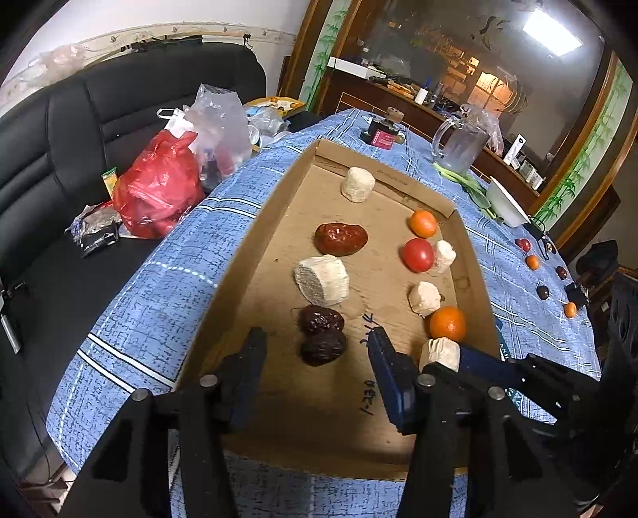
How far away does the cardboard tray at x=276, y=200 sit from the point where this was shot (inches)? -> The cardboard tray at x=276, y=200 sits about 7.1in away.
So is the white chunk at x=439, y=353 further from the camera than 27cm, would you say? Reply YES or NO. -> NO
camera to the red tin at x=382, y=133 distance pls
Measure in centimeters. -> It's about 40.0cm away.
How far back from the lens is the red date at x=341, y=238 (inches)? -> About 7.3in.
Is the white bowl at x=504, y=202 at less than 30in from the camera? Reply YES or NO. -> YES
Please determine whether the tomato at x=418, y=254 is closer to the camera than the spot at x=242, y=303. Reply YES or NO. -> NO
